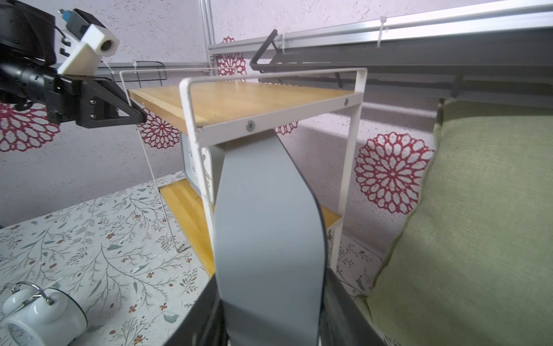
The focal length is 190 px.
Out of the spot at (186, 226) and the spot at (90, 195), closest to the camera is the spot at (186, 226).
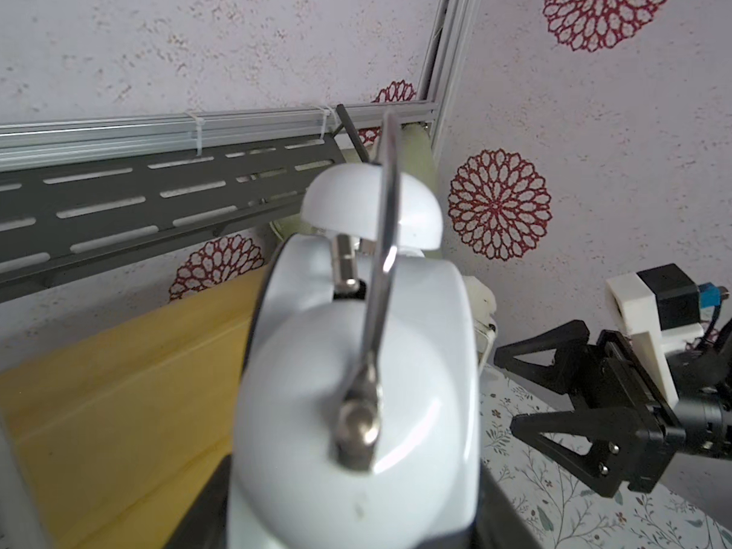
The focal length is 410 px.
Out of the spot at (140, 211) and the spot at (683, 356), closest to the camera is the spot at (683, 356).
